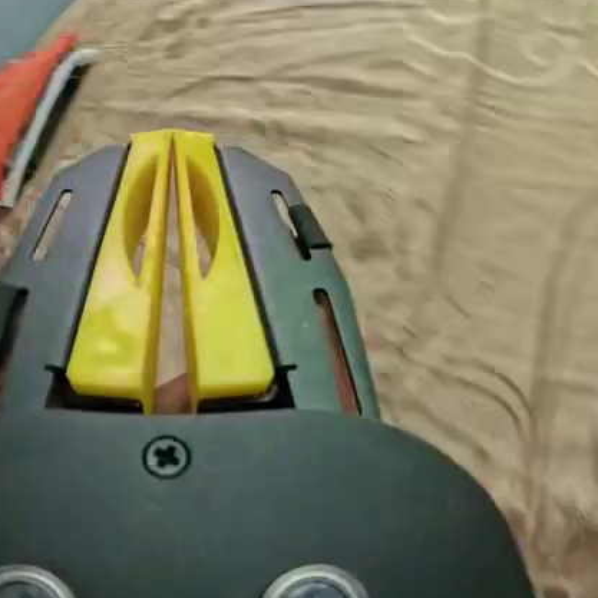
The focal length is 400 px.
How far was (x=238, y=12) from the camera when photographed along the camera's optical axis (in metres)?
0.68

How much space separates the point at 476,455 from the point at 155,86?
0.79 meters

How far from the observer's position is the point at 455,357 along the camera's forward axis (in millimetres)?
387

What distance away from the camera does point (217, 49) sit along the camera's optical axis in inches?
26.05

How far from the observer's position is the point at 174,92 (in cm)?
66.6

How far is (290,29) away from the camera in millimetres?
603

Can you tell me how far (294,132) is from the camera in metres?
0.53

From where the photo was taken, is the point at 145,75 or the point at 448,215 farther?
the point at 145,75

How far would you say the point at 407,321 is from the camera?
412 mm

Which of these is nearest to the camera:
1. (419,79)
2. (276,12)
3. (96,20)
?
(419,79)

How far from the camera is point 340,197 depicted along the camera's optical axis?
0.48 m

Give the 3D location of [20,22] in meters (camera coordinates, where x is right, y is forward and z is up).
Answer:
(-1.530, 1.508, 1.488)

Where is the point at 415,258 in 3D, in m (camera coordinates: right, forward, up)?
(0.121, 0.427, 0.036)

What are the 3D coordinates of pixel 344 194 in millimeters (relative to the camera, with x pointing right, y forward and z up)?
(57, 478, 120)

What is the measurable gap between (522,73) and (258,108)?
0.38m

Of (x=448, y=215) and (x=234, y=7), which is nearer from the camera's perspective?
(x=448, y=215)

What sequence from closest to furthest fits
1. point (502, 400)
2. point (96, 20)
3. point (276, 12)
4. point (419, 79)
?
point (502, 400)
point (419, 79)
point (276, 12)
point (96, 20)

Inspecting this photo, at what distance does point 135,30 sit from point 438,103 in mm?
827

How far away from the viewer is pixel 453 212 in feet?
1.39

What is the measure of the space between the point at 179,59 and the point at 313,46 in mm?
314

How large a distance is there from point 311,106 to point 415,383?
0.39 m

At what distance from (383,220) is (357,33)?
325 mm

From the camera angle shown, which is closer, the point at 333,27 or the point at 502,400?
the point at 502,400
